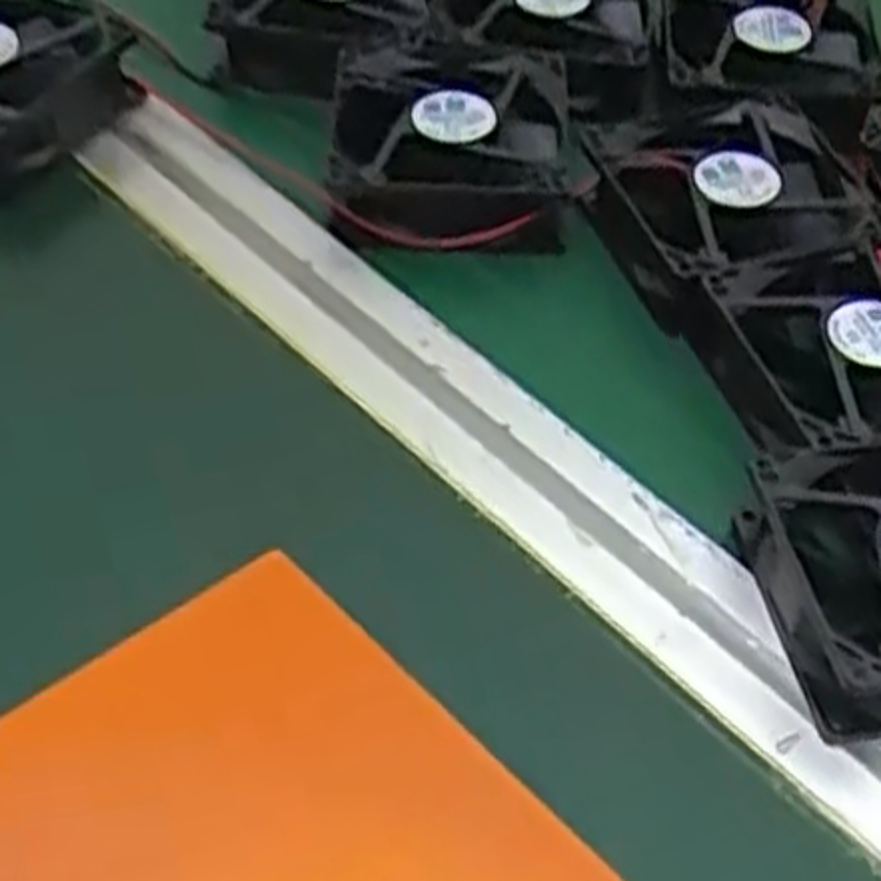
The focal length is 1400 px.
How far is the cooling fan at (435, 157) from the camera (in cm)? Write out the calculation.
Endpoints: (330, 147), (573, 147)
True size ~ 8.1 cm
Size in the image = 573 - 330 = 243 px
Distance = focal length * true size / size in the image = 1400 * 8.1 / 243 = 46.7 cm
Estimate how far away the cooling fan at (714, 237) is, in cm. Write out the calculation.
Endpoints: (608, 252), (822, 133)
True size ~ 8.0 cm
Size in the image = sqrt((822 - 608)**2 + (252 - 133)**2) = 245 px
Distance = focal length * true size / size in the image = 1400 * 8.0 / 245 = 45.7 cm
